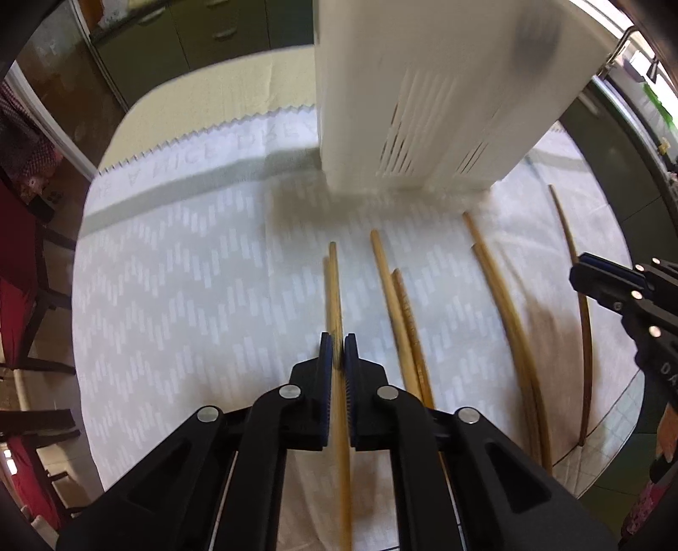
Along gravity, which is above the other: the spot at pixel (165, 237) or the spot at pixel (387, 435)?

It's the spot at pixel (387, 435).

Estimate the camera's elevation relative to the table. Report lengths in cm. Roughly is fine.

It's 14cm up.

